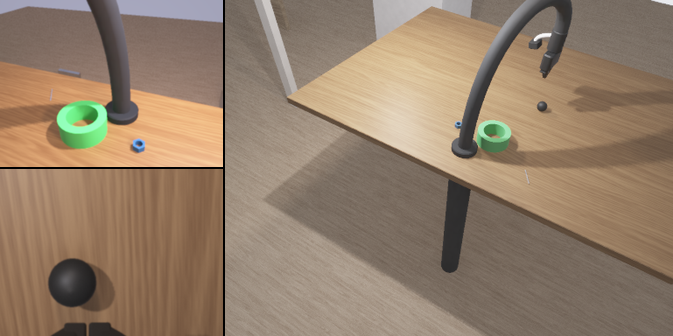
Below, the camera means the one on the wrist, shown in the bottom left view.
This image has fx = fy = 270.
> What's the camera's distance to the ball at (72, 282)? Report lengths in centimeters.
20.5 centimeters.
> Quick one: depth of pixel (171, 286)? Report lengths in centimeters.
25.6 centimeters.
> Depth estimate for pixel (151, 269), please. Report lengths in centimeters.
24.9 centimeters.
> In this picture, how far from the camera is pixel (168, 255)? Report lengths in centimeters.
24.6 centimeters.
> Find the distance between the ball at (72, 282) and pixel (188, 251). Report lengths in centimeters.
10.9 centimeters.
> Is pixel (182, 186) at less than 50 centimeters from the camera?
Yes.
